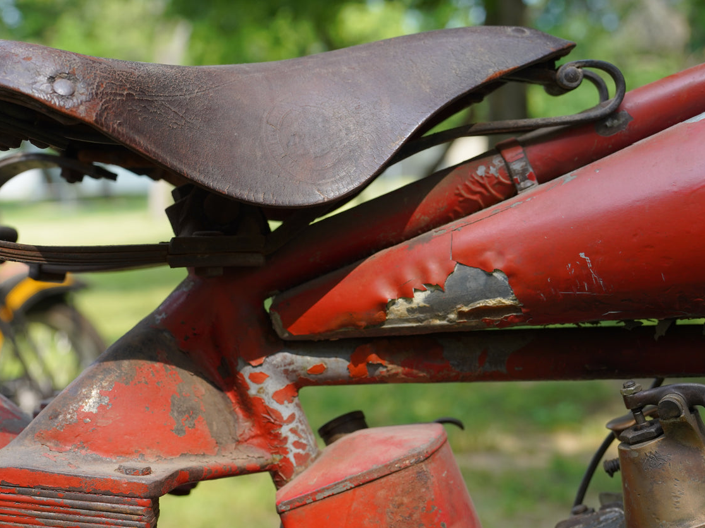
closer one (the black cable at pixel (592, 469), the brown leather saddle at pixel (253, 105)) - The brown leather saddle
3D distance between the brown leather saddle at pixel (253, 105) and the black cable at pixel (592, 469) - 27 cm
